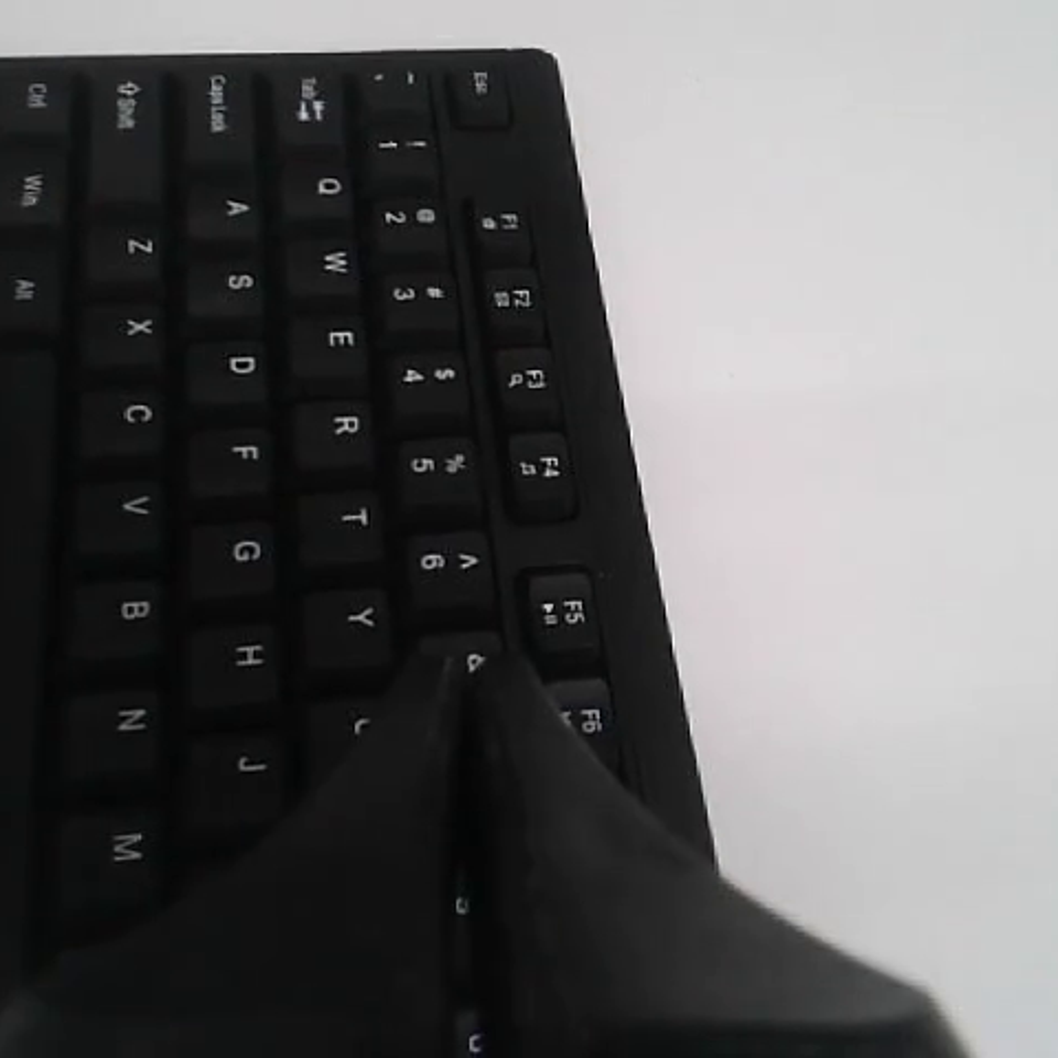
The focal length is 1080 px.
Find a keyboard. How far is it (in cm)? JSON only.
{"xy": [239, 419], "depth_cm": 20.3}
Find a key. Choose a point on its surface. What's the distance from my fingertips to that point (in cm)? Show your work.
Where the fingertips would meet: at (465, 788), depth ≈ 12.0 cm
Key: at (543, 474), depth ≈ 20.0 cm
Ahead = object depth - fingertip depth = 20.0 - 12.0 = 8.0 cm
Right of the fingertips ≈ 1.5 cm
Down from the fingertips ≈ -3.5 cm
Distance = √(ahead² + right² + down²) = √(8.0² + 1.5² + (-3.5)²) = 8.9 cm
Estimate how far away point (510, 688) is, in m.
0.105
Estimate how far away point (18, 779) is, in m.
0.170
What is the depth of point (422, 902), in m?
0.067
